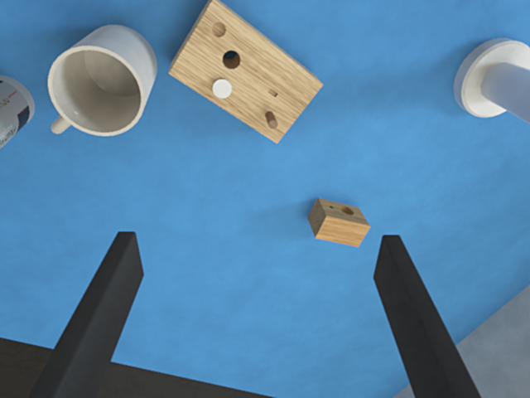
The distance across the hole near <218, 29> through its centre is 1.3cm.
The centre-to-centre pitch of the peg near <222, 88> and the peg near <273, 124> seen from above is 5.9cm.
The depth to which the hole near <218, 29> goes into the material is 0.7cm.
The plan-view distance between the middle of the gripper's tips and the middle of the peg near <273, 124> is 6.4cm.
